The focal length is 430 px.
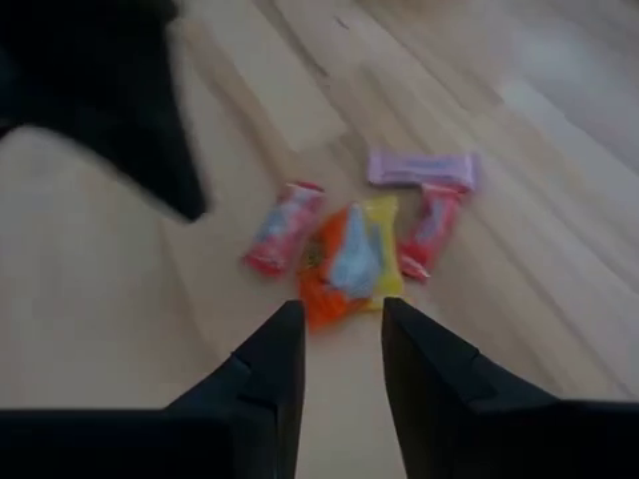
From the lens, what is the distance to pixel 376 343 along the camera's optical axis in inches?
8.35

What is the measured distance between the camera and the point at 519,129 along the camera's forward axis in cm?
27.4

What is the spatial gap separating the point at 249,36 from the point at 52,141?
169 mm

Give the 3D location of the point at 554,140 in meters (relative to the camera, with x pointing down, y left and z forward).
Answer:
(-0.059, -0.140, 0.268)

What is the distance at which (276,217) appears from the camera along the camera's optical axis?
9.83 inches

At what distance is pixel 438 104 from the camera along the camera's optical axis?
11.38 inches

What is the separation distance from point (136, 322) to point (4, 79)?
135 mm

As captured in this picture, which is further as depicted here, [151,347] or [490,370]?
[151,347]

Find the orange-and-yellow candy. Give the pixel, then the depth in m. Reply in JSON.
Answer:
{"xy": [352, 264], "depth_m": 0.215}

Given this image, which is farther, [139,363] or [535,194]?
[535,194]

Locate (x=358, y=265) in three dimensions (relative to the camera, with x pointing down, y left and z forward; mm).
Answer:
(13, -19, 216)

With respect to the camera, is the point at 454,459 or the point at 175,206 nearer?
the point at 454,459

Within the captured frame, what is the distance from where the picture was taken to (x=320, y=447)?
190mm

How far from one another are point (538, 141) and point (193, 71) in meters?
0.244

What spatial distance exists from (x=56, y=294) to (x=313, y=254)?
0.149 meters

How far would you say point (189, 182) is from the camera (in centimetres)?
15.8

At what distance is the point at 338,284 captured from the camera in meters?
0.210

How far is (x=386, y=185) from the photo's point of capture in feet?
0.841
